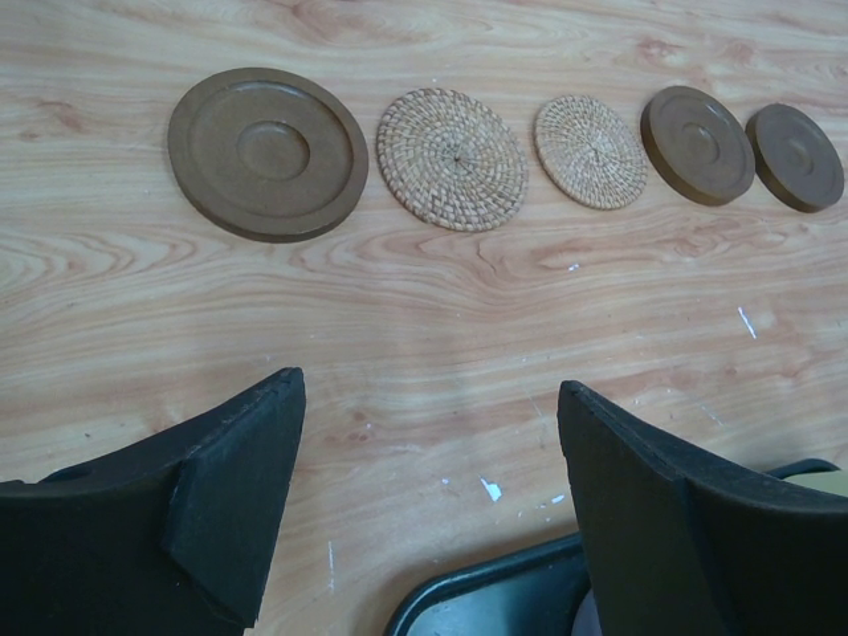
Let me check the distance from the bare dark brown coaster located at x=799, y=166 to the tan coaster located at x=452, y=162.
34.9 cm
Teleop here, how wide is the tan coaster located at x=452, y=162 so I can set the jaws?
10.5 cm
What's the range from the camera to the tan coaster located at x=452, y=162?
33.9 cm
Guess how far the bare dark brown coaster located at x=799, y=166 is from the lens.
46.7 cm
